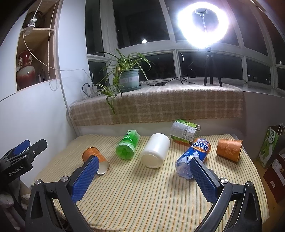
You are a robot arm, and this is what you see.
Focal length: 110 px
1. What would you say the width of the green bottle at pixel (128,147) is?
around 2.4 in
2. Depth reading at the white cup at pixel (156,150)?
around 11.7 in
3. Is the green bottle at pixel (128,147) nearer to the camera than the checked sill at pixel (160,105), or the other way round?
the green bottle
